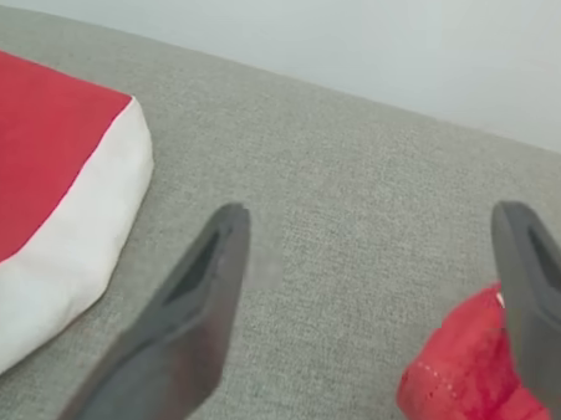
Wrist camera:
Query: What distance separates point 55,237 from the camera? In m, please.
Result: about 0.253 m
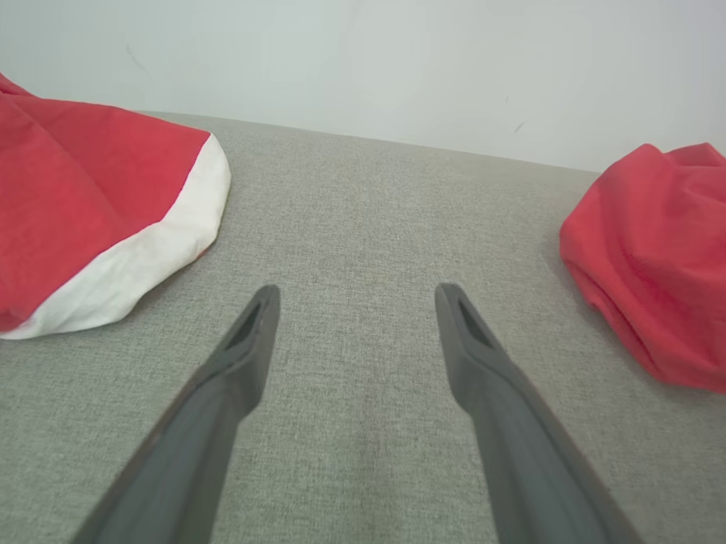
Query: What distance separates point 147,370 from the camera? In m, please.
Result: about 0.178 m
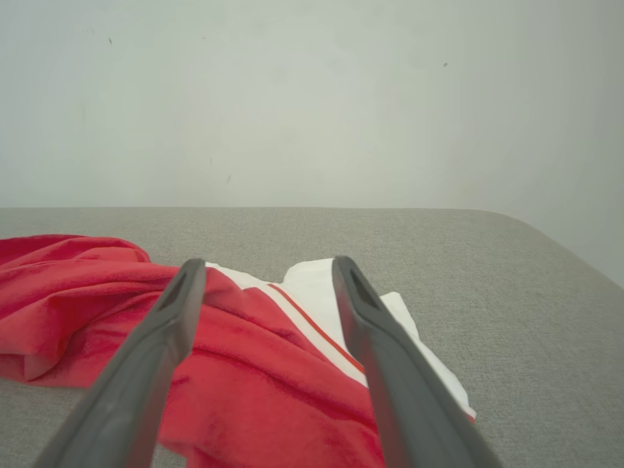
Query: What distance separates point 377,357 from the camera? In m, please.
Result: about 0.075 m
